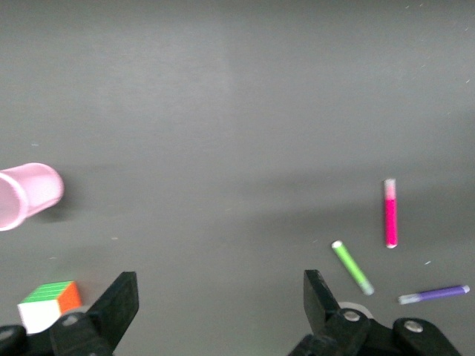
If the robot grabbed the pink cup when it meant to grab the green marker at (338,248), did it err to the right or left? left
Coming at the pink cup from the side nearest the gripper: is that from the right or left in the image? right
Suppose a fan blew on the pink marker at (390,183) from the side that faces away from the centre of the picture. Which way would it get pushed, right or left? left
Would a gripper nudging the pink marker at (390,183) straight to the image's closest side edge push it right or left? right
